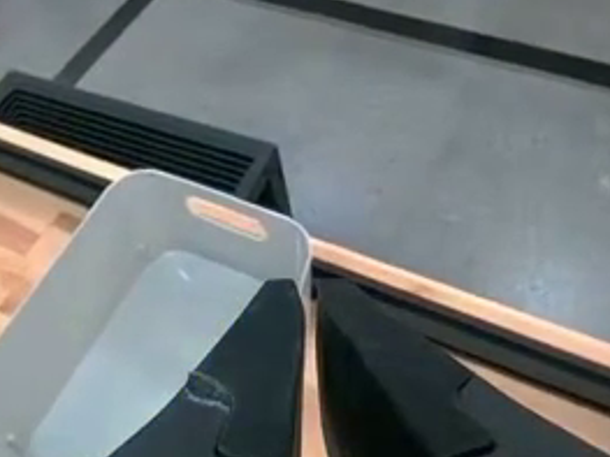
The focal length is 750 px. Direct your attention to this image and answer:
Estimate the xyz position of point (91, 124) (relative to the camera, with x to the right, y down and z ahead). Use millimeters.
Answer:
(-299, -146, 1026)

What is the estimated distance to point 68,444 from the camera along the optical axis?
1.470 feet

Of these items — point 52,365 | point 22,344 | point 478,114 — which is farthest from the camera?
point 478,114

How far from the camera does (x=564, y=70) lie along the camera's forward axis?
1715 mm

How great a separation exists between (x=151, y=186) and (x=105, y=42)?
63.96 inches

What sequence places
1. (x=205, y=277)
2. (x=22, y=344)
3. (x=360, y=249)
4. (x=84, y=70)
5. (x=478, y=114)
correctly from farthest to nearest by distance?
1. (x=84, y=70)
2. (x=478, y=114)
3. (x=360, y=249)
4. (x=205, y=277)
5. (x=22, y=344)

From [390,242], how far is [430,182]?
0.552ft

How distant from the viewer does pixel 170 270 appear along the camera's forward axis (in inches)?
20.01

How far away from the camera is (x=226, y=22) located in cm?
194.0

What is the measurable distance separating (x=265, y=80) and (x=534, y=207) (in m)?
0.691

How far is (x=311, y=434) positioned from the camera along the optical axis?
44.2 cm

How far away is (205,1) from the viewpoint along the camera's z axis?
2.002 meters

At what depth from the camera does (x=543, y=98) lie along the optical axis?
1675 millimetres

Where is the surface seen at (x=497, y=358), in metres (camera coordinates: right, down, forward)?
(0.109, 0.074, 0.444)

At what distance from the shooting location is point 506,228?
1.496 meters

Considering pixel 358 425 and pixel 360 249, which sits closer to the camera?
pixel 358 425

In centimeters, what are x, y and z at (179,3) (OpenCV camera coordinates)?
(-34.4, -61.5, 200.8)

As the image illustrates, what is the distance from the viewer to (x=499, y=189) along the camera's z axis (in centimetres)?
155.0

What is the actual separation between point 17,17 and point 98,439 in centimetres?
190.9

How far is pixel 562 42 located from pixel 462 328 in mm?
1481

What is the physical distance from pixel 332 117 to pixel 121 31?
67.8 cm

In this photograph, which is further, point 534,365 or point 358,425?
point 534,365
